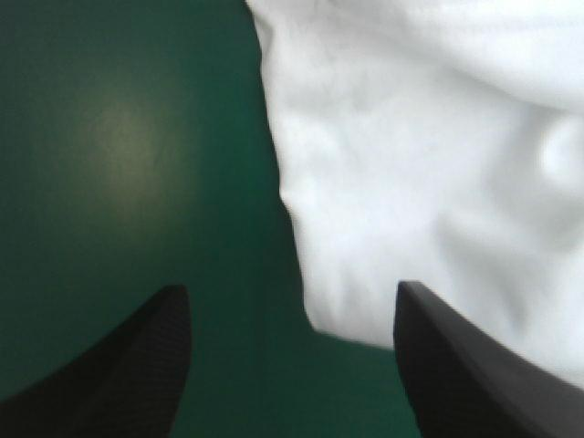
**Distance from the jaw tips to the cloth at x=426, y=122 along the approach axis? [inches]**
2.3

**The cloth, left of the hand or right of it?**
right

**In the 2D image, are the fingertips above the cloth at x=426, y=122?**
no

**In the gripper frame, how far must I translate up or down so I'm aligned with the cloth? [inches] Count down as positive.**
-1.6

